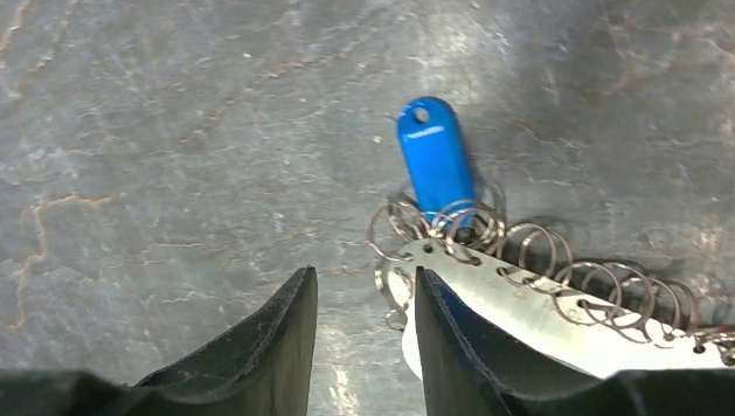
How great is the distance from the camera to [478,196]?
0.185 metres

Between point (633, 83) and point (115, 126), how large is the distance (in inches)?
9.05

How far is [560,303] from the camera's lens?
7.07 inches

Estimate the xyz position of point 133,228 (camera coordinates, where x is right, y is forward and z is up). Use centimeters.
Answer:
(-13.0, 28.0, -1.1)

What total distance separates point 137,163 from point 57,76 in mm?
59

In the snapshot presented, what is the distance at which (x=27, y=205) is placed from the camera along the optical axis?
31.7cm

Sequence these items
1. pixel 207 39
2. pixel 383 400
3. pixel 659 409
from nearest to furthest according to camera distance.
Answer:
1. pixel 659 409
2. pixel 207 39
3. pixel 383 400

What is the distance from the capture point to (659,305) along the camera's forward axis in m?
0.173

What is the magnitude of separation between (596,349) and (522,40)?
11.1 cm

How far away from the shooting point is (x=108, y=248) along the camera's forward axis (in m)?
0.299

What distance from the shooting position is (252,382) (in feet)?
0.237

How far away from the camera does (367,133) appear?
19.4cm

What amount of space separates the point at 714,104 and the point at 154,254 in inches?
10.42

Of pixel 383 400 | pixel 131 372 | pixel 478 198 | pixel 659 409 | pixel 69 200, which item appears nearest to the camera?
pixel 659 409

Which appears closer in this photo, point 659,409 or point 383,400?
point 659,409

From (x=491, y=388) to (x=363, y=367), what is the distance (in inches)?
7.56

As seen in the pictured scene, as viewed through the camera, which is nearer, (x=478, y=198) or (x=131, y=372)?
(x=478, y=198)

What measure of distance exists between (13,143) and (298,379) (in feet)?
0.922

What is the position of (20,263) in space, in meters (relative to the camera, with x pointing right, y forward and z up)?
(-0.244, 0.353, -0.039)

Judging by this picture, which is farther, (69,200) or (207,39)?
(69,200)

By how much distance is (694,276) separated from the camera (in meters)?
0.164

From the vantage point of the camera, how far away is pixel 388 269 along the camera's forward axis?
215 millimetres

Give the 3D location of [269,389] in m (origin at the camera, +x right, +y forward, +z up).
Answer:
(-0.015, 0.078, -0.028)
